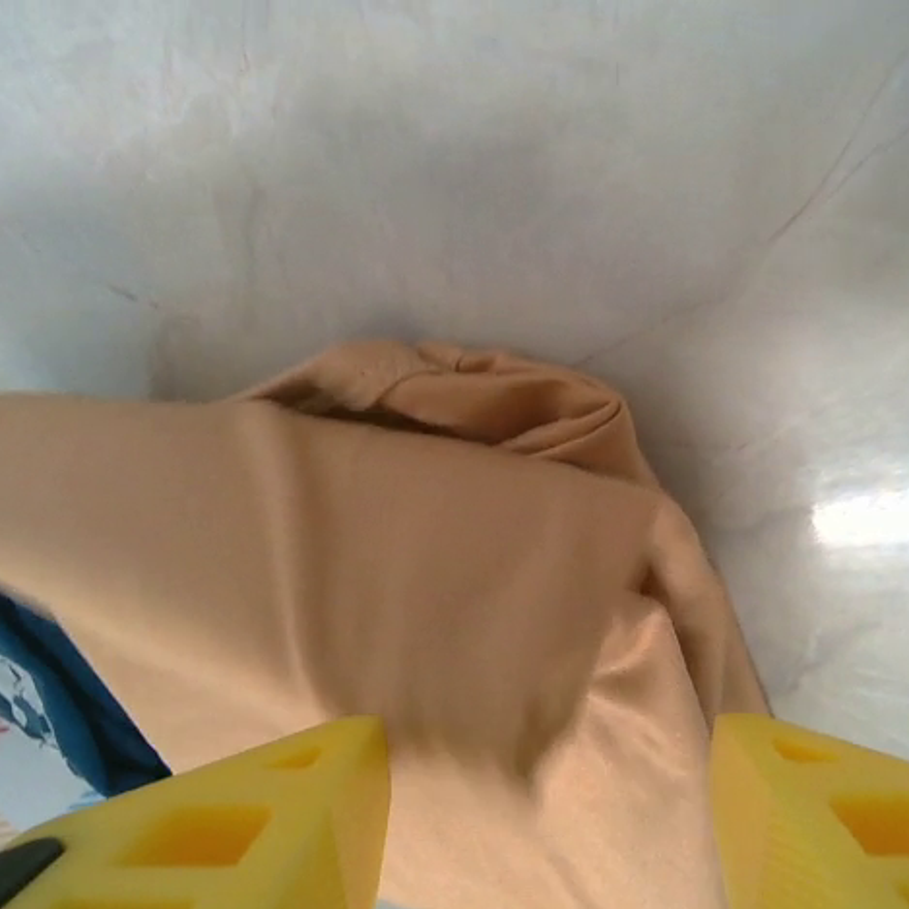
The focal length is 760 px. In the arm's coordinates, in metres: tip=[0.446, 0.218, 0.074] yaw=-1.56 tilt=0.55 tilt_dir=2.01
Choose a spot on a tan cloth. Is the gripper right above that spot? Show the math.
Tan cloth: pixel (268, 563)
Where the gripper would land: (666, 551)
Offset right in the picture ≈ -0.063 m
Offset up in the picture ≈ -0.010 m
Picture right, in the arm's axes = (cos(yaw), sin(yaw)) = (cos(-1.56), sin(-1.56)) = (0.011, -1.000)
Picture up, in the arm's axes = (-sin(yaw), cos(yaw)) = (1.000, 0.011)
Move = offset right × picture right + offset up × picture up = -0.063 × (0.011, -1.000) + (-0.010) × (1.000, 0.011) = (-0.011, 0.063) m
Goal = tip + move = (0.446, 0.218) + (-0.011, 0.063) = (0.435, 0.281) m
Distance to move = √((-0.011)² + 0.063²) = 0.064 m
Lined up (within 0.02 m)? 0.064 ≥ 0.02, so no
